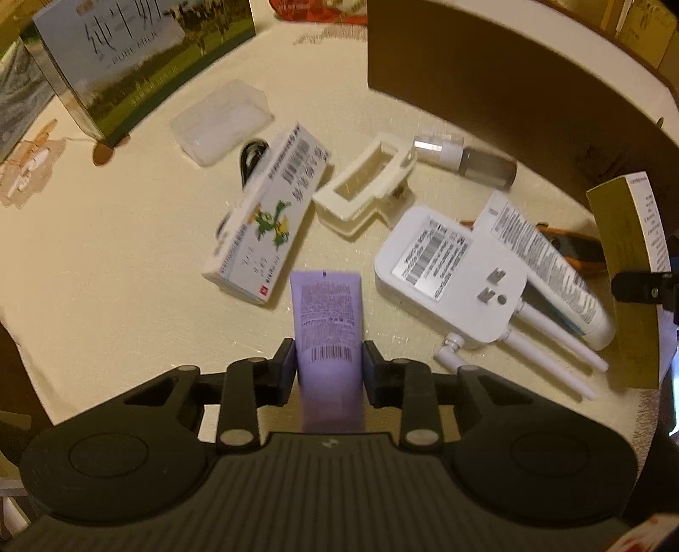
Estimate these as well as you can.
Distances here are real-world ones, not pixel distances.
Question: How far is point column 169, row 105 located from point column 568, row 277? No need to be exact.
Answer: About 44 centimeters apart.

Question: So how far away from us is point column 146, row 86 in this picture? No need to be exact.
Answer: It's roughly 28 centimeters from the lens.

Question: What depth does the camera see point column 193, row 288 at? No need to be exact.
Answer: Roughly 21 centimeters from the viewpoint.

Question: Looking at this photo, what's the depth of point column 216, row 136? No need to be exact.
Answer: It's about 27 centimeters away.

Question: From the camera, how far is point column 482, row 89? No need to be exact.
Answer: Maybe 21 centimeters.

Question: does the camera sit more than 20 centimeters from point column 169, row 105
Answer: Yes

